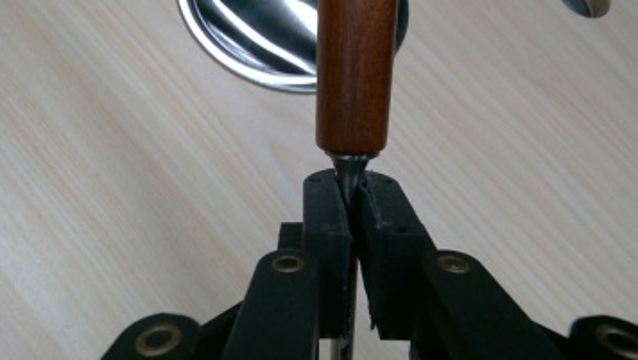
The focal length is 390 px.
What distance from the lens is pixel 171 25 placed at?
0.224 meters

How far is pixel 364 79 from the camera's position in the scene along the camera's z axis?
0.085 m

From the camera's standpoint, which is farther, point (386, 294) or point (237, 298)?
point (237, 298)

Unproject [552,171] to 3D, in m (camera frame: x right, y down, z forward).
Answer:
(0.149, -0.006, 0.249)

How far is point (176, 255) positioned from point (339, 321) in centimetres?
13.2

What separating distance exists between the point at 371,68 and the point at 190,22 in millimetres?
177

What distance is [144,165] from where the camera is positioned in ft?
0.647

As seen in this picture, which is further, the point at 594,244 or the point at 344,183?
the point at 594,244

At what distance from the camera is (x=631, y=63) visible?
29.3cm

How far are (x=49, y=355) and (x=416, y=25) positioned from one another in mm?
272

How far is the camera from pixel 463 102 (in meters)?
0.249

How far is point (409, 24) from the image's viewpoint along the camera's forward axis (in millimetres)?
259

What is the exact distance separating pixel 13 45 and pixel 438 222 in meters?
0.250

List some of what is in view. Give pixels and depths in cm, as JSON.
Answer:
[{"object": "handle", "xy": [359, 52], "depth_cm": 8.3}]

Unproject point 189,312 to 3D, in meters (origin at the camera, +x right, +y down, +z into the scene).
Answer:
(-0.061, 0.062, 0.182)

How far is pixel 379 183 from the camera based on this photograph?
0.317ft

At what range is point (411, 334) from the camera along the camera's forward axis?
3.07 inches

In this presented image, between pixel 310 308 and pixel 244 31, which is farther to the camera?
pixel 244 31
